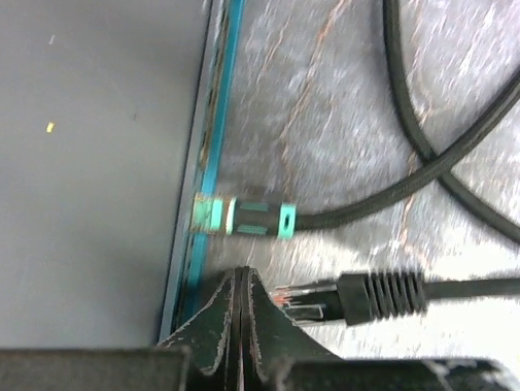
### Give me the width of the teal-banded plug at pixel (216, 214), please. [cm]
1.2

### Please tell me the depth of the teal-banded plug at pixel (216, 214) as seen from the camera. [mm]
148

